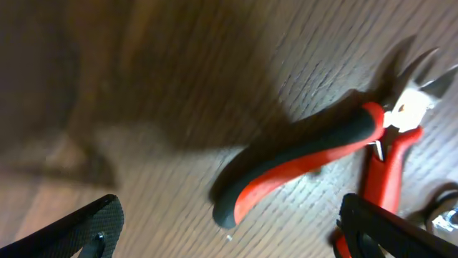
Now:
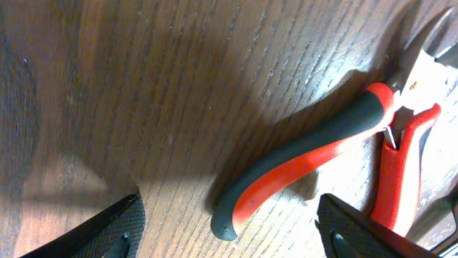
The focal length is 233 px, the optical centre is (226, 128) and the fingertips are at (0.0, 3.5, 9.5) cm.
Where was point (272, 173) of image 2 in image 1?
[275, 170]
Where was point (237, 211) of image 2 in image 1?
[239, 202]
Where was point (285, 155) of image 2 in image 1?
[288, 155]
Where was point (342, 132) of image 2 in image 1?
[339, 140]
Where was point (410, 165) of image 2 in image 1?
[393, 177]
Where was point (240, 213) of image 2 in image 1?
[242, 204]
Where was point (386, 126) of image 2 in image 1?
[375, 140]
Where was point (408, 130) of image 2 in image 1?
[394, 145]
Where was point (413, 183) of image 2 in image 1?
[394, 195]
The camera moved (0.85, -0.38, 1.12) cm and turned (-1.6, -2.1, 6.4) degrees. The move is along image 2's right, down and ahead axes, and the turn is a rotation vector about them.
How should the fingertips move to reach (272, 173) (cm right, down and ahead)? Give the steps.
Same point in image 1: (275, 170)
Lens distortion: small
Corrected for the turn = (275, 170) rotated by (1.6, 2.1, -6.4) degrees = (288, 157)
Disparity in x = 288 - 272 = 16 px
Pixels from centre = 288 - 226 = 62 px
Depth = (focal length * move right - pixels from centre * move ahead) / disparity = (233 * 0.85 - 62 * 1.12) / 16 = (198.05 - 69.44) / 16 = 128.61 / 16 = 8.0 cm
Right of the camera = (x - centre x) * depth / focal length = (272 - 226) * 8.0 / 233 = 1.6 cm
Down from the camera = (y - centre y) * depth / focal length = (173 - 128) * 8.0 / 233 = 1.5 cm
From the fingertips = (right, down, depth) - fingertips = (1.6, 1.5, 8.0) - (0.0, 3.5, 9.5) = (1.6, -2.0, -1.5) cm
Is that point where the fingertips would close? no
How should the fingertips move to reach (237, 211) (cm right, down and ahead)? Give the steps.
Same point in image 1: (239, 202)
Lens distortion: small
Corrected for the turn = (239, 202) rotated by (1.6, 2.1, -6.4) degrees = (255, 193)
Disparity in x = 255 - 237 = 18 px
Pixels from centre = 255 - 226 = 29 px
Depth = (focal length * move right - pixels from centre * move ahead) / disparity = (233 * 0.85 - 29 * 1.12) / 18 = (198.05 - 32.48) / 18 = 165.57 / 18 = 9.2 cm
Right of the camera = (x - centre x) * depth / focal length = (237 - 226) * 9.2 / 233 = 0.4 cm
Down from the camera = (y - centre y) * depth / focal length = (211 - 128) * 9.2 / 233 = 3.3 cm
From the fingertips = (right, down, depth) - fingertips = (0.4, 3.3, 9.2) - (0.0, 3.5, 9.5) = (0.4, -0.2, -0.3) cm
Is that point where the fingertips would close? yes
